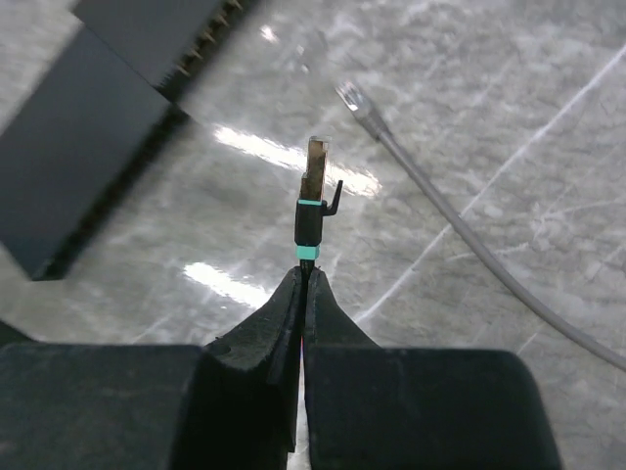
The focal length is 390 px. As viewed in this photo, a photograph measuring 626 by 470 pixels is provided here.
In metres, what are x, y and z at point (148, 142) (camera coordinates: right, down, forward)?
(-0.116, -0.061, 0.259)

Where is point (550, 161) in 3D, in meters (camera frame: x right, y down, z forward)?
(0.133, -0.042, 0.221)

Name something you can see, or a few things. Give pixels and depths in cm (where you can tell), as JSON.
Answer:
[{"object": "black plug", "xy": [313, 191], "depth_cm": 13.5}, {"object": "clear plug", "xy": [354, 98]}]

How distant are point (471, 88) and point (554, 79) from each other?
0.151 ft

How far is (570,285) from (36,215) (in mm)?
347

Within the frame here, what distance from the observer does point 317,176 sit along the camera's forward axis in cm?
13.4

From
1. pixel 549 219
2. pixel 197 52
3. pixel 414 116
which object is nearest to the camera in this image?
pixel 549 219

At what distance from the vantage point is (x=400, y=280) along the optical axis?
0.768 feet

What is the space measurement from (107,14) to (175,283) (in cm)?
19.4

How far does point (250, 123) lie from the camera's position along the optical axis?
26.4 centimetres

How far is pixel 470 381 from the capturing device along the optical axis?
0.03 metres

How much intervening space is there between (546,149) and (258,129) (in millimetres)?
179

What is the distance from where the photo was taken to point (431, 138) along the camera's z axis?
0.776 feet

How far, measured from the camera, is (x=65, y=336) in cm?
28.4

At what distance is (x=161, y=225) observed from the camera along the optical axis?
0.895 ft

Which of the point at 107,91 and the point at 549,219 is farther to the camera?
the point at 107,91

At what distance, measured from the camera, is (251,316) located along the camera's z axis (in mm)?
97

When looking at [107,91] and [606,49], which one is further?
[107,91]
